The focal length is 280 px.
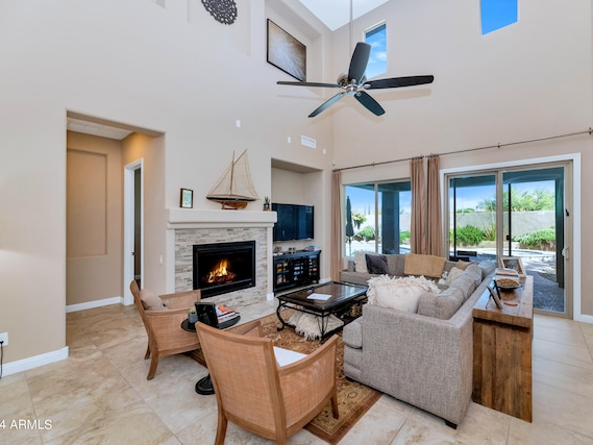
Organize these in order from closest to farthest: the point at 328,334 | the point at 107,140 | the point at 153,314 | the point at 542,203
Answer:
the point at 153,314 → the point at 328,334 → the point at 542,203 → the point at 107,140

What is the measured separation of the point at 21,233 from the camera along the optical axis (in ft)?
9.69

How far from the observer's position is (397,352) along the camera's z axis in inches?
85.1

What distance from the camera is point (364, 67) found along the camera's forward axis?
130 inches

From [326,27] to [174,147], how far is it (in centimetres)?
513

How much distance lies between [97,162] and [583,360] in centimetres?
742

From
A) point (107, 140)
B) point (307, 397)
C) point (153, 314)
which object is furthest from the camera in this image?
point (107, 140)

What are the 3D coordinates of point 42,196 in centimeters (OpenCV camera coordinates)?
(-268, -28, 306)

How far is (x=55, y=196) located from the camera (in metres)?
3.13

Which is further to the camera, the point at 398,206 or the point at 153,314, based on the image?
the point at 398,206

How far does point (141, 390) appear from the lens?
100 inches

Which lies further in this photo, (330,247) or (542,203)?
(330,247)

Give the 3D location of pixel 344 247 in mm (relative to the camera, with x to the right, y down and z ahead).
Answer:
(1207, 613, 6757)

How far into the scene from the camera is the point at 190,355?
3178 mm

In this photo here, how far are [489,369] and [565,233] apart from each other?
133 inches

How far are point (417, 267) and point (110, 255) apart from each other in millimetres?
5584

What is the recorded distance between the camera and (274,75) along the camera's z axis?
5623 millimetres

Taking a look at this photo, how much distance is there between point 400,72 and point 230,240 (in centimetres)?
490

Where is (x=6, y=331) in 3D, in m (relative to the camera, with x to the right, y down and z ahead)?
(-2.85, 1.08, 2.89)

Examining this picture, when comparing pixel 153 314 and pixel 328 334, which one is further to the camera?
pixel 328 334

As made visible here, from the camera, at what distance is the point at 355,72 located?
11.0 ft

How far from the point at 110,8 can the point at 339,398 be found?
16.7 feet

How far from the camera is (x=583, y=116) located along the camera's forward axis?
3.81 metres
